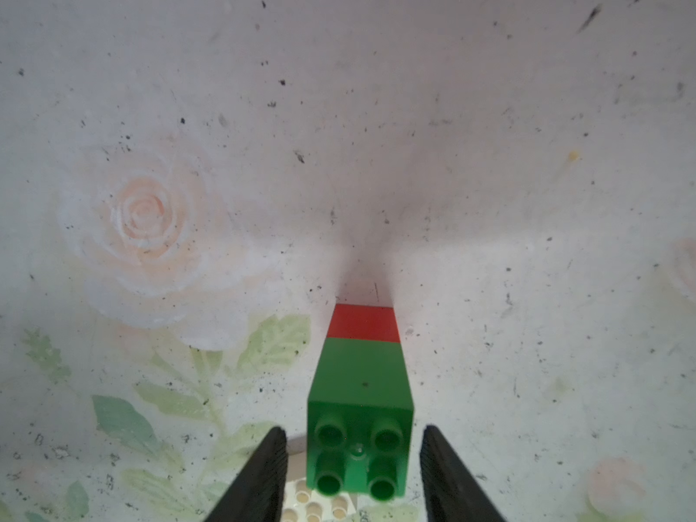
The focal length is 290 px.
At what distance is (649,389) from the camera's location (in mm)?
157

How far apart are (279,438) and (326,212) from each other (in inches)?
3.81

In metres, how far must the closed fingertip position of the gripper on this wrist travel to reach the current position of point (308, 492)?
0.100

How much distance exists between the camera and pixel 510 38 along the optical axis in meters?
0.128

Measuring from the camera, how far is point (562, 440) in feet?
0.550

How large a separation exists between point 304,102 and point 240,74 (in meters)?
0.031

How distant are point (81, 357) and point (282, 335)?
0.414ft

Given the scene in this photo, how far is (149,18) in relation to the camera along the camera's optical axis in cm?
13.7

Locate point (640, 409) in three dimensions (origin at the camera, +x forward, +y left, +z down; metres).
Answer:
(0.160, -0.167, 0.079)

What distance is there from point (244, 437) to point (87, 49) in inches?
8.18

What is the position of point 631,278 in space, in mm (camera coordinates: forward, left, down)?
(146, -145, 9)

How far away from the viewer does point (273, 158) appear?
0.146m

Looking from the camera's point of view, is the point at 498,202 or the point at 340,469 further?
the point at 498,202

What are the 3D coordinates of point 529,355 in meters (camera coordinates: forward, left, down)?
(0.158, -0.101, 0.049)

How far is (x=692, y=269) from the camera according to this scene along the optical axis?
0.468 ft

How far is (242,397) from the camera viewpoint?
0.177 m

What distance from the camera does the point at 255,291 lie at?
0.161 meters

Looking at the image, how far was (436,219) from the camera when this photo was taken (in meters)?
0.146

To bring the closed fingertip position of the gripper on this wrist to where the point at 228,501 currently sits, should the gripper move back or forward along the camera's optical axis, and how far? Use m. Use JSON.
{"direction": "back", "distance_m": 0.030}

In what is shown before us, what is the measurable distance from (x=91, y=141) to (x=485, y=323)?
8.69 inches

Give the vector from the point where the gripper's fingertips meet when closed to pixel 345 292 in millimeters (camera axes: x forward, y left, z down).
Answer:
(65, 4, -38)

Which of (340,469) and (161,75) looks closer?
(340,469)

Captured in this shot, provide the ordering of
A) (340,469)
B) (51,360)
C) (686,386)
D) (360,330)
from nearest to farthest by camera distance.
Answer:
(340,469) → (360,330) → (686,386) → (51,360)

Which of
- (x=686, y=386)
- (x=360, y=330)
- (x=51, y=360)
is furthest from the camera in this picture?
(x=51, y=360)

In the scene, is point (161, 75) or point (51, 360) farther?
point (51, 360)

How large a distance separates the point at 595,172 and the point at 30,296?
30.8 cm

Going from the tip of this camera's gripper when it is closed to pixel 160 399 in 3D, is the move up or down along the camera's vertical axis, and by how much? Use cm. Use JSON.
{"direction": "down", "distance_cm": 2.6}
